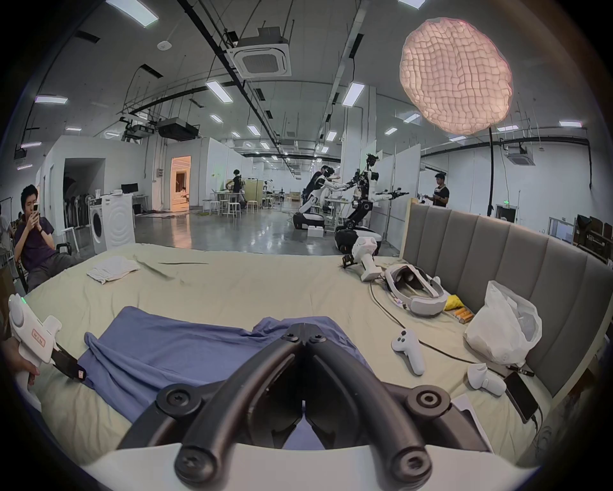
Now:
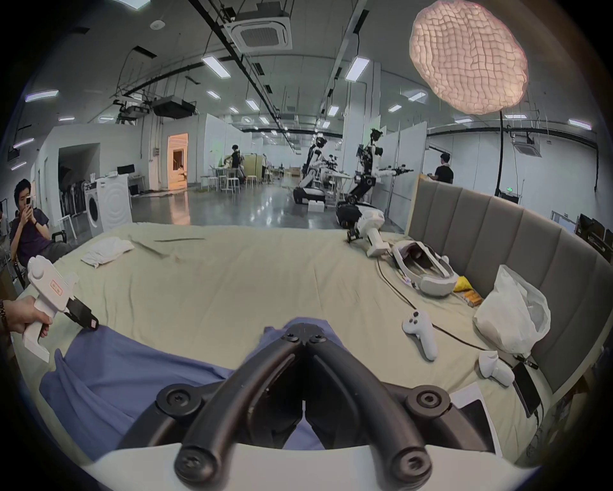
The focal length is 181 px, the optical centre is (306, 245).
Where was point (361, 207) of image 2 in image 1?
[359, 231]
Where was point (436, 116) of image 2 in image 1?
[431, 136]
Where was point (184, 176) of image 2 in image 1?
[186, 198]
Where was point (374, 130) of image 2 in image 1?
[369, 156]
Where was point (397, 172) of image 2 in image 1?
[393, 195]
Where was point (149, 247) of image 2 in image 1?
[154, 269]
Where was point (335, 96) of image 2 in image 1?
[333, 121]
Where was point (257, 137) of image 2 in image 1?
[258, 162]
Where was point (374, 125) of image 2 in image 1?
[370, 150]
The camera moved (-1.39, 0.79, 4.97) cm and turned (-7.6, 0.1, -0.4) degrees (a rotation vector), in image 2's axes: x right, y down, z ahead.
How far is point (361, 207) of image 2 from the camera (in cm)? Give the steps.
Match in image 1: (359, 231)
Lens distortion: small
Without the rotation = (359, 231) rotated by (7.6, -0.1, 0.4) degrees = (360, 207)
Parallax in x = 360 - 361 = -1 px, too small to triangulate
Depth ≈ 252.2 cm
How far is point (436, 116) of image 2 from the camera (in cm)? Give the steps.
Match in image 1: (431, 136)
Lens distortion: too large to triangulate
Depth ≈ 480.4 cm
